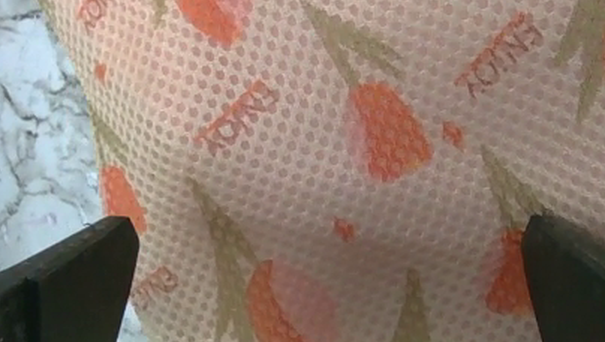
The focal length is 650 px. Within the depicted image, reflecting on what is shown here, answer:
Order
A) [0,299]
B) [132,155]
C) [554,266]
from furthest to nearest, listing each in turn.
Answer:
[132,155] → [554,266] → [0,299]

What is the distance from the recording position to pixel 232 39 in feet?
0.492

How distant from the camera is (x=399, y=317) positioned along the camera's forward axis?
15.2cm

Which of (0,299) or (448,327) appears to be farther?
(448,327)

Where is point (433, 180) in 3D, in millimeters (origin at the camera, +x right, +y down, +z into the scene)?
(29, 2, 140)

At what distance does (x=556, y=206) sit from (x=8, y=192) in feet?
0.790

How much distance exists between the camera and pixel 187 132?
0.524 ft

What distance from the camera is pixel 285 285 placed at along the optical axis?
6.35 inches

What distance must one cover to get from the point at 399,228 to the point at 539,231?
3.1cm

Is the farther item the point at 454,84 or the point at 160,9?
the point at 160,9

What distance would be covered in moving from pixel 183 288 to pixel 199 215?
22mm

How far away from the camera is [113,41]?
0.549 ft

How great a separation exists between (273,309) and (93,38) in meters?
0.083

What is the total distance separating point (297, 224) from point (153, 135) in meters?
0.043

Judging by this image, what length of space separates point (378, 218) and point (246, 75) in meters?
0.044

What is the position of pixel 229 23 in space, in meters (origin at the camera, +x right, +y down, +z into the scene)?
(-0.016, -0.034, 0.149)

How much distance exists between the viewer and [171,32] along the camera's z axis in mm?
157

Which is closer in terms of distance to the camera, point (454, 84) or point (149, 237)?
point (454, 84)

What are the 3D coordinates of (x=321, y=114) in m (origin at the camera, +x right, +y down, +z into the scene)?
(0.005, -0.013, 0.146)

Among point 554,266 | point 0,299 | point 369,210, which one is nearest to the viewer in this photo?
point 0,299

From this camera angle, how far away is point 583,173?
12.5 cm

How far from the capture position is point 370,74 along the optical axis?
14.0cm

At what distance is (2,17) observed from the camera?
0.272m
